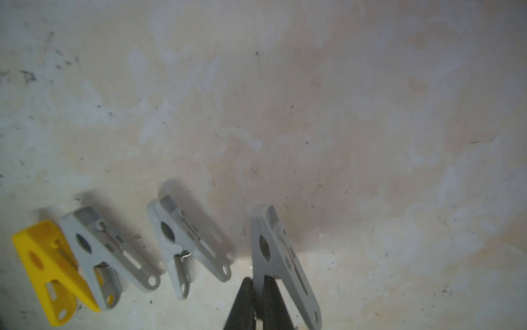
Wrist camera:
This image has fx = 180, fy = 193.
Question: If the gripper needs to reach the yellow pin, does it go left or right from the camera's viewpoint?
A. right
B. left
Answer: B

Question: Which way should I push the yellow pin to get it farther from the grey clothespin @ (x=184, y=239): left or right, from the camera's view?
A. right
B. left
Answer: B

